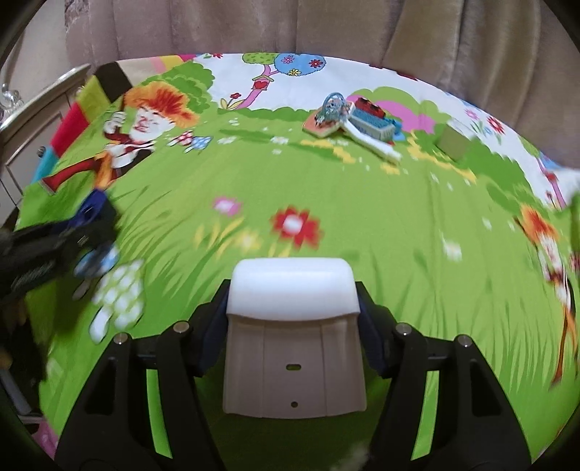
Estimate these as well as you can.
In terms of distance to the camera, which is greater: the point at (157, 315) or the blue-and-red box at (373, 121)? the blue-and-red box at (373, 121)
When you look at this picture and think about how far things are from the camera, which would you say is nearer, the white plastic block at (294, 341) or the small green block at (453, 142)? the white plastic block
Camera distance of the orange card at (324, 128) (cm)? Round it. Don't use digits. twenty-four centimetres
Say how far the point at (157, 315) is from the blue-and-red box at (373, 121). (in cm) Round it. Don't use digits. twenty-eight centimetres
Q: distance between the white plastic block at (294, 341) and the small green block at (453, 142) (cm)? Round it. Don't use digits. thirty centimetres
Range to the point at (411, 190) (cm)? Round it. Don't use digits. nineteen centimetres
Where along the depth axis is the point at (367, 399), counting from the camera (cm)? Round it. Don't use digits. eight centimetres
